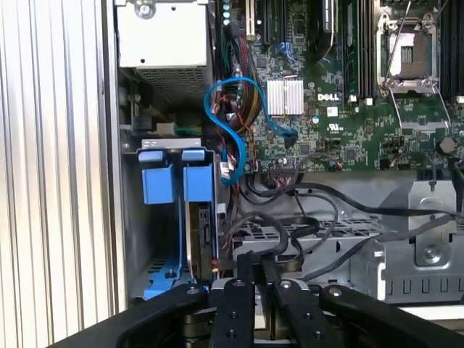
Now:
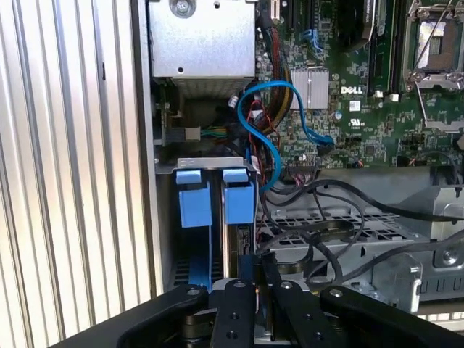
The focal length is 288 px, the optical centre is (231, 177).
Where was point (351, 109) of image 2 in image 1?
[328, 115]
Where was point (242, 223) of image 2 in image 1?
[202, 202]
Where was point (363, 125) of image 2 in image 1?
[342, 129]
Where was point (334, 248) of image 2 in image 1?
[307, 242]
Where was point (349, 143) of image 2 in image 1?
[329, 147]
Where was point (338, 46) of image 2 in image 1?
[310, 55]
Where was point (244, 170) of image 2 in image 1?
[202, 151]
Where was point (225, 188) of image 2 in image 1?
[184, 167]
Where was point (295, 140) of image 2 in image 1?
[275, 144]
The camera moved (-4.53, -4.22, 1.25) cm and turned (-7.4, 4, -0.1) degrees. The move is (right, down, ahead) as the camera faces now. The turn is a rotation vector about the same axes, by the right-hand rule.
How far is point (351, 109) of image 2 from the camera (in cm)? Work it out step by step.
In image 1: (328, 115)
Lens distortion: small
With the camera's turn undone = (328, 115) rotated by (7.4, -4, 0.1) degrees = (309, 77)
Disparity in x = 309 - 351 = -42 px
Pixels from centre = 309 - 231 = 78 px
Depth = (focal length × move right - pixels from centre × move ahead) / disparity = (288 × (-4.53) - 78 × 1.25) / (-42) = (-1304.64 - 97.5) / (-42) = -1402.14 / (-42) = 33.4 cm
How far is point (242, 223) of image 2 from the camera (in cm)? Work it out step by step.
In image 1: (202, 202)
Lens distortion: small
With the camera's turn undone = (202, 202) rotated by (7.4, -4, 0.1) degrees = (182, 165)
Disparity in x = 182 - 242 = -60 px
Pixels from centre = 182 - 231 = -49 px
Depth = (focal length × move right - pixels from centre × move ahead) / disparity = (288 × (-4.53) - (-49) × 1.25) / (-60) = (-1304.64 - (-61.25)) / (-60) = -1243.39 / (-60) = 20.7 cm
